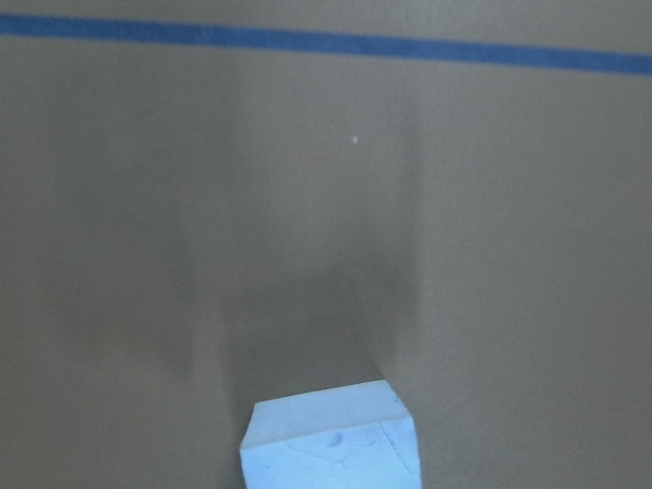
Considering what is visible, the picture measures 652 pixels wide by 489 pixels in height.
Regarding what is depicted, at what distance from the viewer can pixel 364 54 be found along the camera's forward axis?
0.23m

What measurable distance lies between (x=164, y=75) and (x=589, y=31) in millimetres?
207

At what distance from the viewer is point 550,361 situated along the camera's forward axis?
22.7 cm

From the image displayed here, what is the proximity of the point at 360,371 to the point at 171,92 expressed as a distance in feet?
0.52

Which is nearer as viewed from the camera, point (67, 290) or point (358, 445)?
point (358, 445)

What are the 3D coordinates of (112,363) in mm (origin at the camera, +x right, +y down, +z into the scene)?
(-99, 54, 220)

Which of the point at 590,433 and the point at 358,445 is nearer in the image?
the point at 358,445

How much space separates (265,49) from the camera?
0.740ft

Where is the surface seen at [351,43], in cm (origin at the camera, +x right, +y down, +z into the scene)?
(1.2, -9.8, 22.7)

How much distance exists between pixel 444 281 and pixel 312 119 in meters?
0.10

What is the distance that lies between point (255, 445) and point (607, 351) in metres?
0.17

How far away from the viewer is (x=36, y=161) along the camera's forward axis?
0.727ft

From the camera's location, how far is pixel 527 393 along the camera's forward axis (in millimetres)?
227

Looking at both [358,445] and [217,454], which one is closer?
[358,445]

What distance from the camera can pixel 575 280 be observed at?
229 millimetres

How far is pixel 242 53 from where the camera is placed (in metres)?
0.23

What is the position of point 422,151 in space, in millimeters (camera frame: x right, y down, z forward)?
(46, -46, 227)

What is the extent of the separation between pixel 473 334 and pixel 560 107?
119mm

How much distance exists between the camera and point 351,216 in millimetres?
226

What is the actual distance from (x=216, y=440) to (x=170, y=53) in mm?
184

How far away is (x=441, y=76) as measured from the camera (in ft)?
0.75
